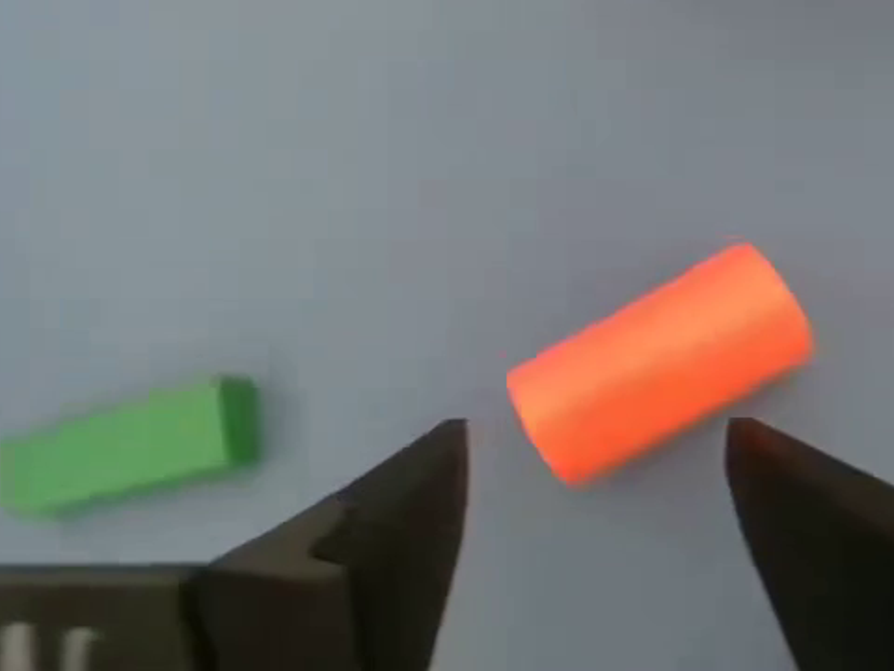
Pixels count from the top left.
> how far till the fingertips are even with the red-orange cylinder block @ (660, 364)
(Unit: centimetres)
2 centimetres.
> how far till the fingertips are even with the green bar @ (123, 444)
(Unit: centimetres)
6 centimetres.
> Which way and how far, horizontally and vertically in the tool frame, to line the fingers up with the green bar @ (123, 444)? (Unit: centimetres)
13 centimetres left, then 3 centimetres down.
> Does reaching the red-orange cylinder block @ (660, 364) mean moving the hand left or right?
Right.
